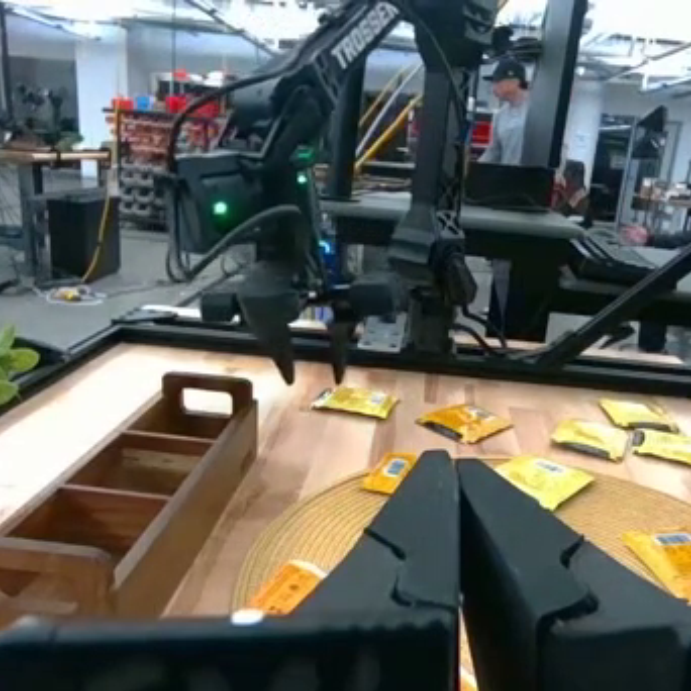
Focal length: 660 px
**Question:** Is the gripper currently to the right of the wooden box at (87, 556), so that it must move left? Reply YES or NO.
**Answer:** YES

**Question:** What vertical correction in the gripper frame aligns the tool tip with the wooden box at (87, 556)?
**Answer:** down by 5.0 in

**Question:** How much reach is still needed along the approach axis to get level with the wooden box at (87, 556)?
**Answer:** 6.0 in

